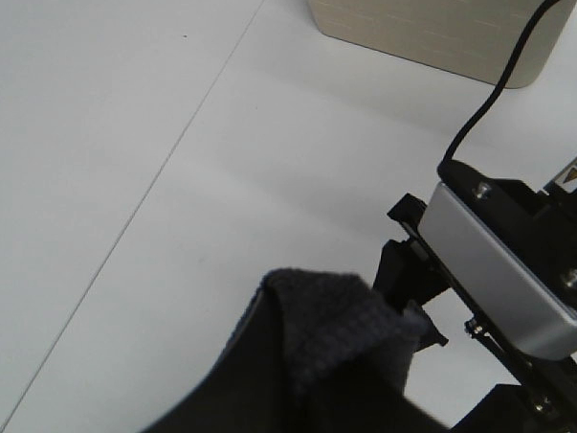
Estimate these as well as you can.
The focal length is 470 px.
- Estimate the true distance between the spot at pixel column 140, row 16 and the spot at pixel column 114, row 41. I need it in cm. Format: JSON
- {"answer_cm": 6}
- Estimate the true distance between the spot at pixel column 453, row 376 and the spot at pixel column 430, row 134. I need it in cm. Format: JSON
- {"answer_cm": 28}
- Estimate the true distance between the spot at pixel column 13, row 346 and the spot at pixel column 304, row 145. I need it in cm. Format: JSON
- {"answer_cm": 46}
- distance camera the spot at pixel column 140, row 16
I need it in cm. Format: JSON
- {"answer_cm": 79}
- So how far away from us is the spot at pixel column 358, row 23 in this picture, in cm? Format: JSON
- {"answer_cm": 61}
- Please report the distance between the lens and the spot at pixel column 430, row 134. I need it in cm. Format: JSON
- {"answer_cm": 59}
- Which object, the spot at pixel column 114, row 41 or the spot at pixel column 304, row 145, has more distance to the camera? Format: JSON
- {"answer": "spot at pixel column 114, row 41"}
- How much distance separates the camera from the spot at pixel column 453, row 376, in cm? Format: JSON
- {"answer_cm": 49}
